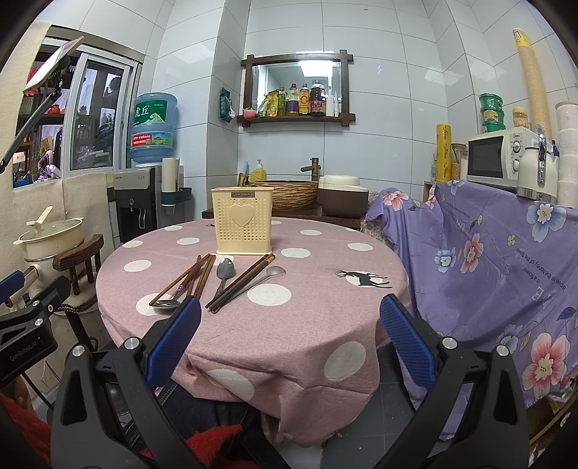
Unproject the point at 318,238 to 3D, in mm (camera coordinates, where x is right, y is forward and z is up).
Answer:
(85, 662, -15)

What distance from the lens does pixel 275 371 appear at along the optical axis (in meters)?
0.215

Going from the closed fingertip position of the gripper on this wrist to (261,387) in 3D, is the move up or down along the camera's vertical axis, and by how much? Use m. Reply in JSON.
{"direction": "down", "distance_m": 0.146}

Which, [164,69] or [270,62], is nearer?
[164,69]

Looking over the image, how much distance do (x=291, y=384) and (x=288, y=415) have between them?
0.199ft

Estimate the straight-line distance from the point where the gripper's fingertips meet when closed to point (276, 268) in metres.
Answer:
0.309

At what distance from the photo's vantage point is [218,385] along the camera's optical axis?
0.708 feet

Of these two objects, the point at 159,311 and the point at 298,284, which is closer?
the point at 159,311

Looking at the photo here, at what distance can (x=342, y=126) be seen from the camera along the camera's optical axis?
4.183ft

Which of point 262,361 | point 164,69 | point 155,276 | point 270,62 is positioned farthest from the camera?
point 270,62

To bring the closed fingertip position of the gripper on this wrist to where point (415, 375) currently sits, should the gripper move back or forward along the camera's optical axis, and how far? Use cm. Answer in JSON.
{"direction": "back", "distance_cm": 6.4}

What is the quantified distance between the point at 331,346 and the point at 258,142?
55.34 inches

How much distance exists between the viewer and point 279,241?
0.625 meters

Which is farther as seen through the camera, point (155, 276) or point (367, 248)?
point (367, 248)

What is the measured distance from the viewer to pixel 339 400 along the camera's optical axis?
24.3 centimetres

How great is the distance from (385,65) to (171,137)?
1437mm

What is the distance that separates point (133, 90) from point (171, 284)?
136.2cm

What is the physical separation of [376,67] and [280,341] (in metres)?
1.629

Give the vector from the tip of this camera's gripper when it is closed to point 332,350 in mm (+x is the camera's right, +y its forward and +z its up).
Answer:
(51, 113, -107)

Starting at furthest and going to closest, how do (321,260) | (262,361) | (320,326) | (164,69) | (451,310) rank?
(164,69) → (451,310) → (321,260) → (320,326) → (262,361)

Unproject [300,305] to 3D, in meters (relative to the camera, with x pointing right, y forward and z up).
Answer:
(0.016, 0.319, -0.108)

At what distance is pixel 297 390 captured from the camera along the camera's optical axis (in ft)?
0.717

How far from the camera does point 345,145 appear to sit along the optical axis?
130.5cm

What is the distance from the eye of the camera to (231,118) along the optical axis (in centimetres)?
115.8

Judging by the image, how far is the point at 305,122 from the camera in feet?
4.306

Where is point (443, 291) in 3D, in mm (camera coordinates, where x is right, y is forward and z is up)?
(629, 728, -239)

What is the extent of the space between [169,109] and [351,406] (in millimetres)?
1349
